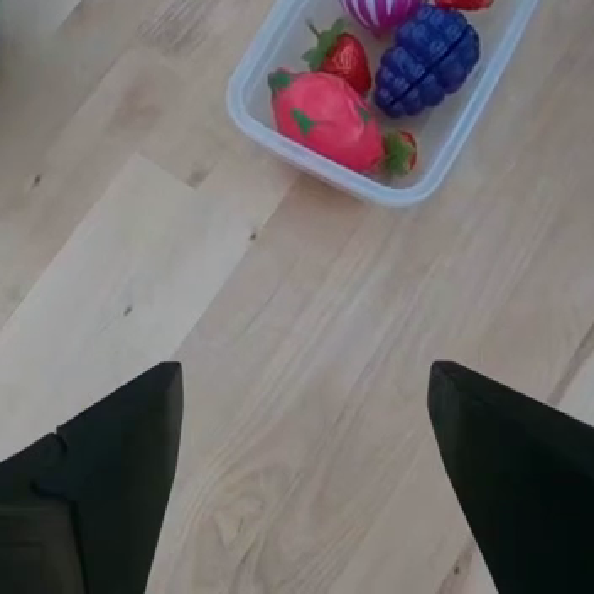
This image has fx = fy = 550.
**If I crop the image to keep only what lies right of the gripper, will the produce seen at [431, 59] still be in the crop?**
yes

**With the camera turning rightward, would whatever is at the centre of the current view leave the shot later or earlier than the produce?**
earlier

